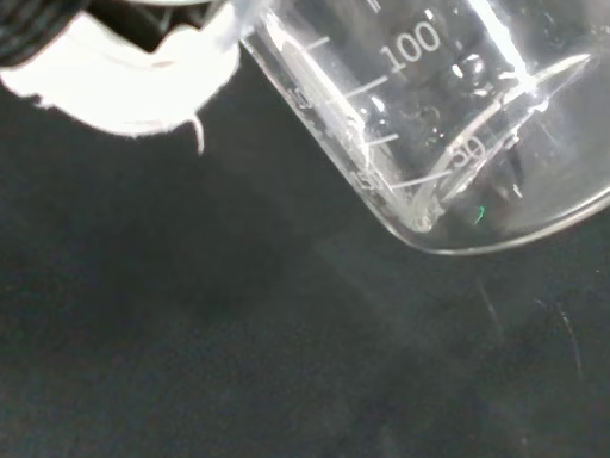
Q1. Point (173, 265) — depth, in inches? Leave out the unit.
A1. 10

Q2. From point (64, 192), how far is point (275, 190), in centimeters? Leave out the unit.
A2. 7

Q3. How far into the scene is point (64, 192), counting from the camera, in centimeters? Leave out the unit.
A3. 23

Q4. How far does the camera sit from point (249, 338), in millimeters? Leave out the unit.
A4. 249

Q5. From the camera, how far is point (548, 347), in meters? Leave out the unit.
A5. 0.29

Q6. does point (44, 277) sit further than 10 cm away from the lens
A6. Yes

